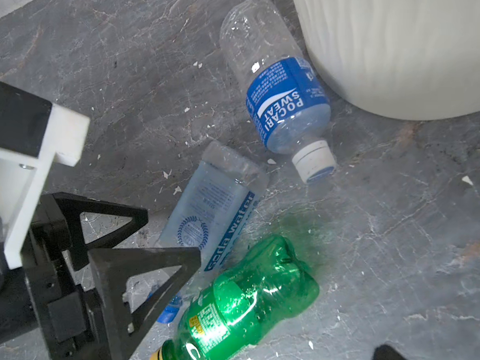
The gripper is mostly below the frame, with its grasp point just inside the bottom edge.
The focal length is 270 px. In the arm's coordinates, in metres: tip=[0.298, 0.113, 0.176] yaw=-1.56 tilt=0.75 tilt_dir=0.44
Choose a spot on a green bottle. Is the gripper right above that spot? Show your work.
Green bottle: at (247, 307)
Going straight down, the gripper lands at: (292, 305)
Gap right in the picture ≈ -0.033 m
Gap up in the picture ≈ -0.002 m
Picture right, in the arm's axes = (cos(yaw), sin(yaw)) = (cos(-1.56), sin(-1.56)) = (0.011, -1.000)
Picture up, in the arm's axes = (-sin(yaw), cos(yaw)) = (1.000, 0.011)
Move = gap right × picture right + gap up × picture up = -0.033 × (0.011, -1.000) + (-0.002) × (1.000, 0.011) = (-0.002, 0.033) m
Target = tip + move = (0.298, 0.113) + (-0.002, 0.033) = (0.296, 0.146) m
Distance to move = √((-0.002)² + 0.033²) = 0.033 m
Lined up (within 0.02 m)? 0.033 ≥ 0.02, so no
